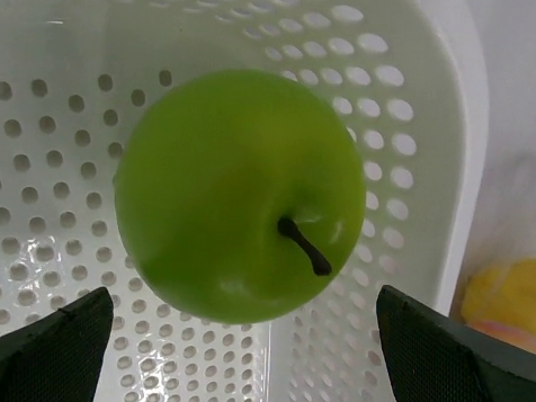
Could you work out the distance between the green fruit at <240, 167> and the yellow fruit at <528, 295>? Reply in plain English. They're about 246mm apart.
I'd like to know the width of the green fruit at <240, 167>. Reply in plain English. The green fruit at <240, 167>: about 74mm.
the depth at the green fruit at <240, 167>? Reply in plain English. Close to 115mm.
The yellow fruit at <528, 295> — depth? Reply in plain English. 273mm, roughly.
